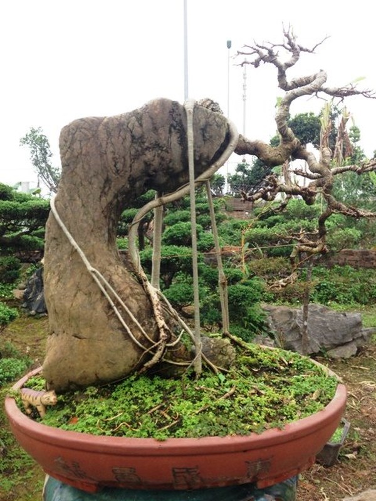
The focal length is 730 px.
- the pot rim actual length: 2.5 feet.
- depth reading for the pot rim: 5.5 feet.
